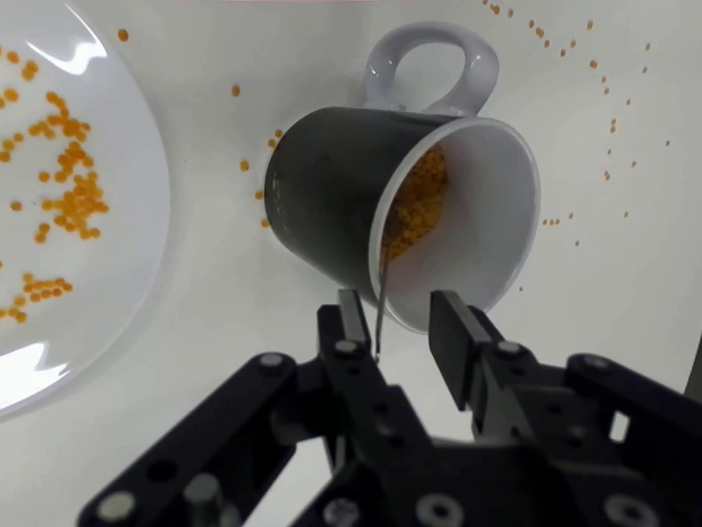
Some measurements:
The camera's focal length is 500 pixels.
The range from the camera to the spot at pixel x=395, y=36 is 236 mm.
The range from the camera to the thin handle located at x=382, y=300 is 184 mm.
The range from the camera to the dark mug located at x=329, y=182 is 206 mm.
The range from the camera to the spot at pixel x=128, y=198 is 211 mm.
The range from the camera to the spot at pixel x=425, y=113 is 209 mm.
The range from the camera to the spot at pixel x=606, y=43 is 371 mm.
